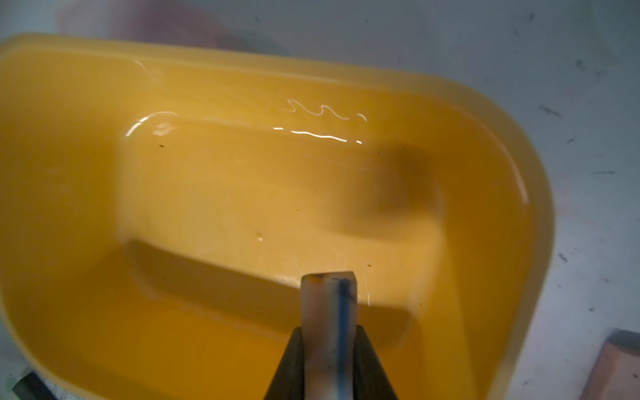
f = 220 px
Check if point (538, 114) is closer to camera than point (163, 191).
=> yes
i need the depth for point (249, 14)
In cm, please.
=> roughly 13.2 centimetres
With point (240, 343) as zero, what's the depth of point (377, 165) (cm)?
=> roughly -2.3 centimetres
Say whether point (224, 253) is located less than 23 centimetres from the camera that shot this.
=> yes
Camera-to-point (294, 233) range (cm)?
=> roughly 14.9 centimetres
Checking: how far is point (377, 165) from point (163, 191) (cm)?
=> roughly 15.0 centimetres
